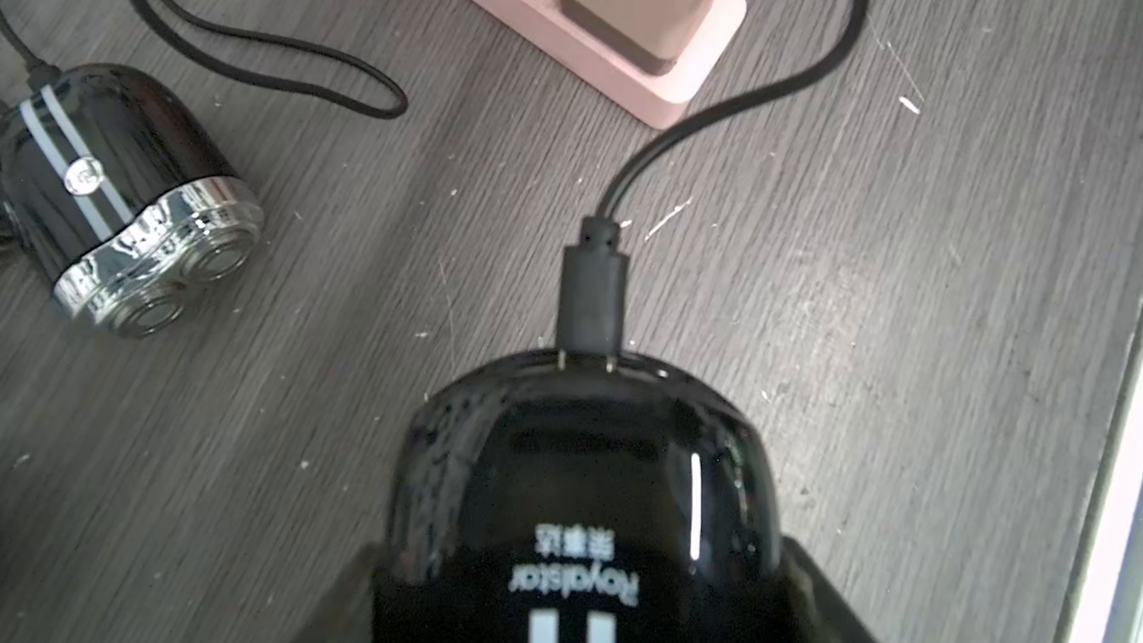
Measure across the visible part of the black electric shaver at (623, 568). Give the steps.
Real span: about 5.0 cm
Opposite edges: (384, 567), (782, 569)
Apparent span = sqrt((782 - 384)^2 + (569 - 567)^2) = 398 px
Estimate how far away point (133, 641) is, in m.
0.167
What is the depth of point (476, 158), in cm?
20.1
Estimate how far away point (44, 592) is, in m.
0.169
